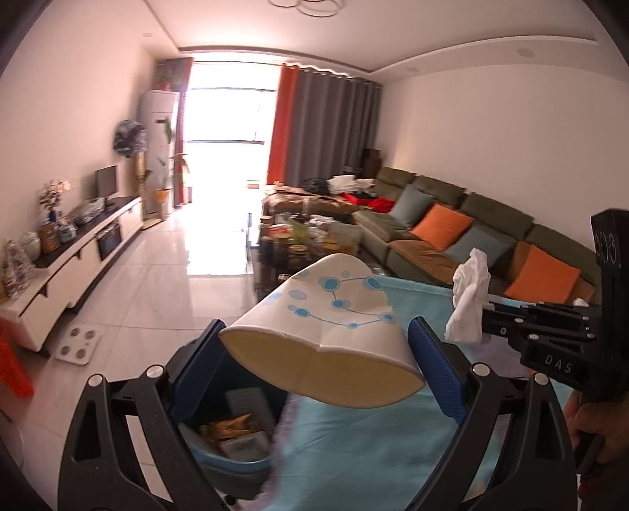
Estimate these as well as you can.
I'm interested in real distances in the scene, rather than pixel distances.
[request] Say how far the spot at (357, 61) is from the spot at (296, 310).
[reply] 12.2 ft
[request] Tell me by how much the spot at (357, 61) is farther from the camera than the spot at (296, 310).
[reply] 8.0 ft
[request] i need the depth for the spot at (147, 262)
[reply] 5.6 ft
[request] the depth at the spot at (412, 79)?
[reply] 8.4 ft
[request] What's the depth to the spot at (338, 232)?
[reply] 3.9 ft
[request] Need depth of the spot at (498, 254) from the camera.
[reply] 4.5 ft
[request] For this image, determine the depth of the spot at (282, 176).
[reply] 11.4 ft
